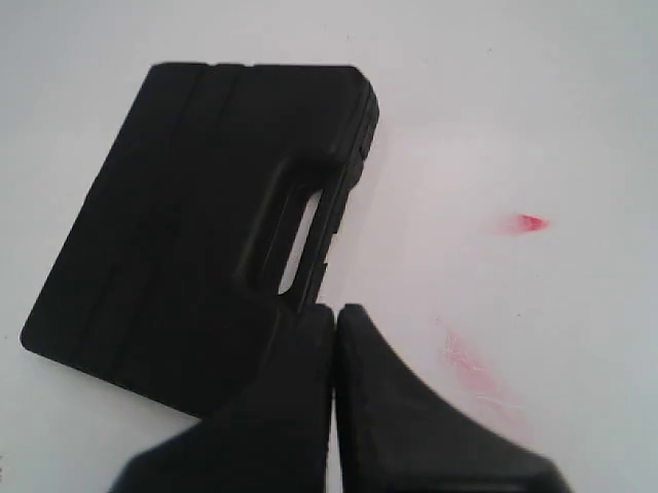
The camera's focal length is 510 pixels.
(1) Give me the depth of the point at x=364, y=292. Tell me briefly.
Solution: The camera is 14.6in from the point at x=364, y=292.
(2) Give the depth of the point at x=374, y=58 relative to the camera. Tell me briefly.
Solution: It's 17.6in away.
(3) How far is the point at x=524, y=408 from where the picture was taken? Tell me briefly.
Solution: Roughly 12.2in.
